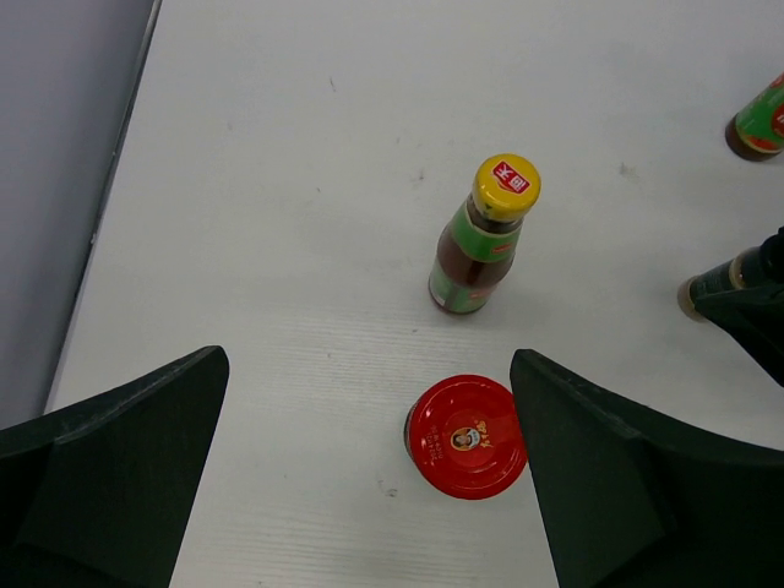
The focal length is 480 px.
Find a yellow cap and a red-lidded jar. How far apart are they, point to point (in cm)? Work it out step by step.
Yellow cap: at (507, 184), depth ≈ 22.8 cm
Red-lidded jar: at (463, 437), depth ≈ 25.3 cm
Difference across the image ≈ 12.9 cm
Depth difference = 25.3 - 22.8 = 2.5 cm
Total distance = √(difference across the image² + depth difference²) = √(12.9² + 2.5²) = 13.1 cm
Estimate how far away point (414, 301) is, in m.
0.41
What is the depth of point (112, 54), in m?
0.48
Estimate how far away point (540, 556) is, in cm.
35.8
